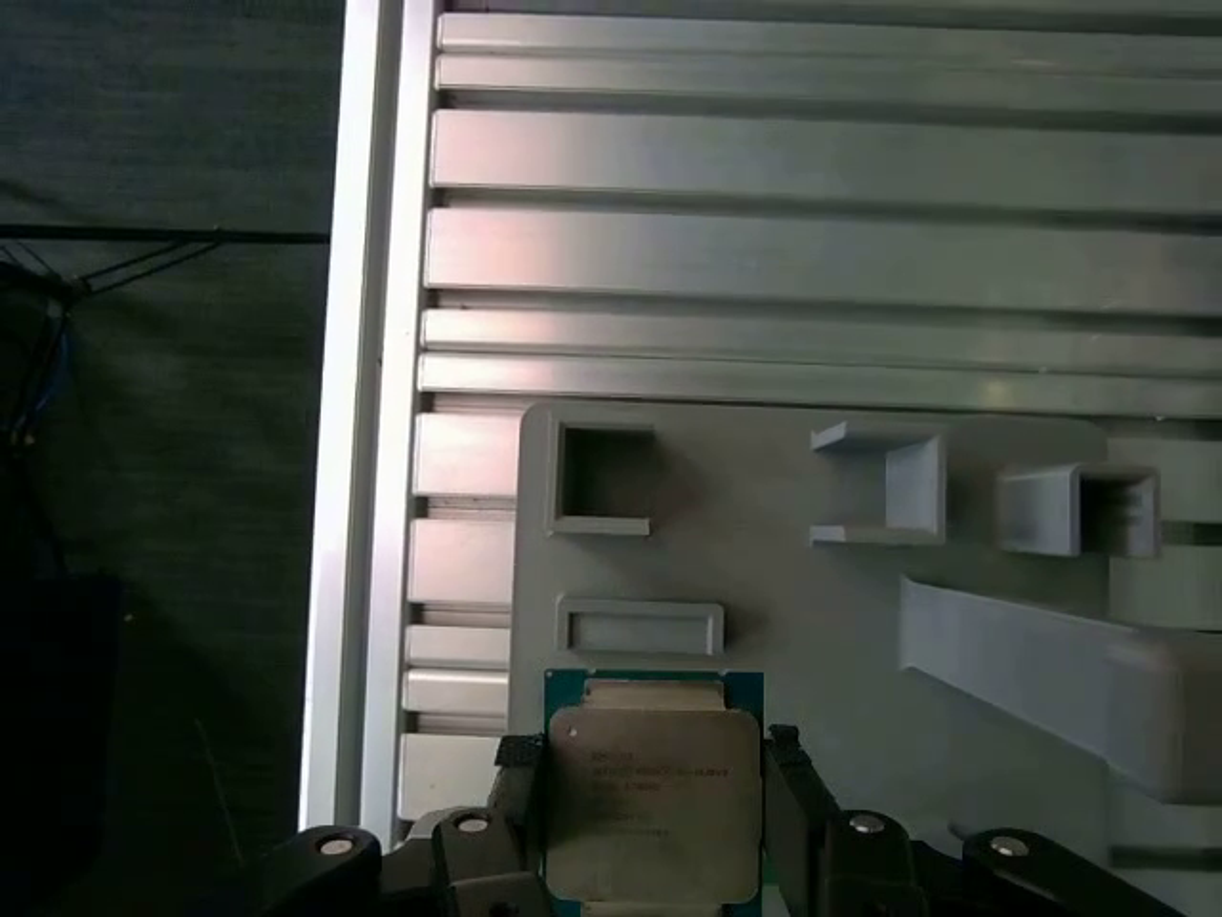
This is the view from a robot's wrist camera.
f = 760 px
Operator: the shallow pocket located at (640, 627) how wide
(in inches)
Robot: 0.7
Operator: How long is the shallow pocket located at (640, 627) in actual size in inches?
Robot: 2.2
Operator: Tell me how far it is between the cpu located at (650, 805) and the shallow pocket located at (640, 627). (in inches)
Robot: 4.4
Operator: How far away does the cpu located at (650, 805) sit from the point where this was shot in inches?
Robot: 5.8
